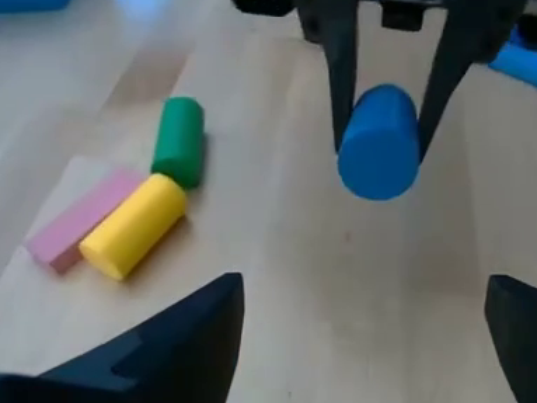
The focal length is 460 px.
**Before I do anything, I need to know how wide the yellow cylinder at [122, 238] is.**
2.8 centimeters

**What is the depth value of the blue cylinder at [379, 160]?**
16.1 centimeters

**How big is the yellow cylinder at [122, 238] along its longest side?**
6.5 centimeters

